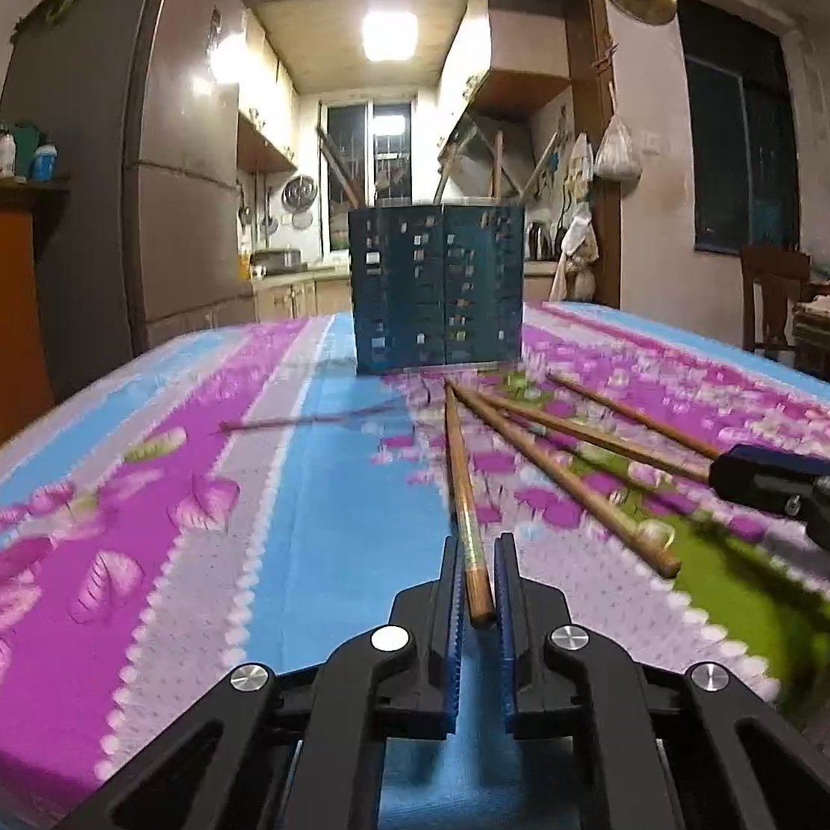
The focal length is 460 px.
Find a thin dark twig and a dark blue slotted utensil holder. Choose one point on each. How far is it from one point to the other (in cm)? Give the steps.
Thin dark twig: pixel (307, 420), depth ≈ 27.8 cm
Dark blue slotted utensil holder: pixel (437, 289), depth ≈ 35.3 cm
Difference in the image plane ≈ 13.0 cm
Depth difference = 35.3 − 27.8 = 7.5 cm
Distance = √(difference in the image plane² + depth difference²) = √(13.0² + 7.5²) = 15.0 cm
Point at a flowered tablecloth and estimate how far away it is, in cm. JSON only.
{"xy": [105, 517], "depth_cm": 16.4}
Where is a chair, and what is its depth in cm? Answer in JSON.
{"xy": [773, 293], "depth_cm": 169.3}
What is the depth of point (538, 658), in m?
0.079
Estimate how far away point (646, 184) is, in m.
1.476
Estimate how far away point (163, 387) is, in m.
0.378
